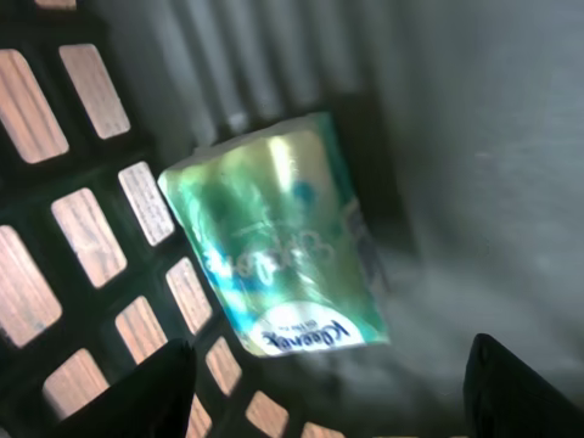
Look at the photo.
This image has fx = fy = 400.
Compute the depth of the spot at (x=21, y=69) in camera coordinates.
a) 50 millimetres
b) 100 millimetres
b) 100 millimetres
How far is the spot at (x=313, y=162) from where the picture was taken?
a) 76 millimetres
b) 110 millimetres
b) 110 millimetres
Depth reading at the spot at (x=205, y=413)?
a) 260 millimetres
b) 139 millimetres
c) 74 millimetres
b) 139 millimetres
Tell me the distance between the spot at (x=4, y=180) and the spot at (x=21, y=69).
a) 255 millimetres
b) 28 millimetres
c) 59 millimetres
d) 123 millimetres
b) 28 millimetres
